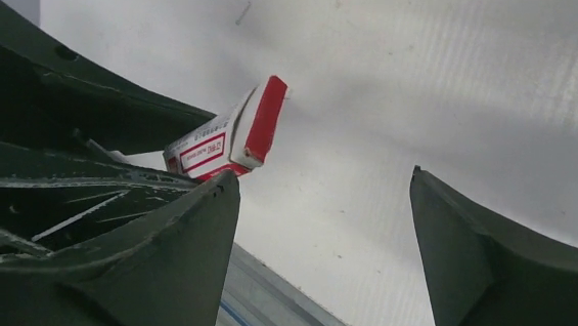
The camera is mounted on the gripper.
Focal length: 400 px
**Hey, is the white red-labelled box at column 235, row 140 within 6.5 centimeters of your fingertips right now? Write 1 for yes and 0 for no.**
1

